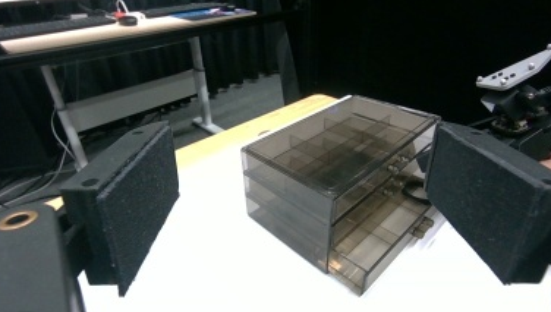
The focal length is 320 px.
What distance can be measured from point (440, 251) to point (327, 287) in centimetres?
14.0

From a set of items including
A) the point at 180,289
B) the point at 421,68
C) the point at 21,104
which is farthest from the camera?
the point at 21,104

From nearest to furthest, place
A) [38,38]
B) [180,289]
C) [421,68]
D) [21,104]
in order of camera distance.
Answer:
1. [180,289]
2. [421,68]
3. [38,38]
4. [21,104]

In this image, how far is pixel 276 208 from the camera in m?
0.36

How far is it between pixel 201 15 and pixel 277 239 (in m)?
1.39

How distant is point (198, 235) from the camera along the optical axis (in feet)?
1.30

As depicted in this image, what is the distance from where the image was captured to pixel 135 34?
3.664 ft

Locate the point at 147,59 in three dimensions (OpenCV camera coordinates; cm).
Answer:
(-87.4, -65.9, 216.5)

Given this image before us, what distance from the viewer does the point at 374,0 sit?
0.90 m

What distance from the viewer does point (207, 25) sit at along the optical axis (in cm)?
126.8

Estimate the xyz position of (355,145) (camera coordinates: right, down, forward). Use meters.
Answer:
(0.103, -0.013, 0.411)

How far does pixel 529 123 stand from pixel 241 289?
0.35 m

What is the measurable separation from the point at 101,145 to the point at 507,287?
2176mm

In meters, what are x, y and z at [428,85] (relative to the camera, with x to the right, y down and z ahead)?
(0.401, -0.184, 0.822)

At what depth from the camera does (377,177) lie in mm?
336

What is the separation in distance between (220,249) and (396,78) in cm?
75.4

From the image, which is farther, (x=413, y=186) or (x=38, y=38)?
(x=38, y=38)

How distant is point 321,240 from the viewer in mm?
319

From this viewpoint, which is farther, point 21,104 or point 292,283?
point 21,104

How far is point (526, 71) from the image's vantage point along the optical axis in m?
0.33

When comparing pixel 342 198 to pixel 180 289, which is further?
pixel 180 289

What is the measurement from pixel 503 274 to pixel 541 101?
336 millimetres

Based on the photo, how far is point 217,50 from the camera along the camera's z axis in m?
2.59
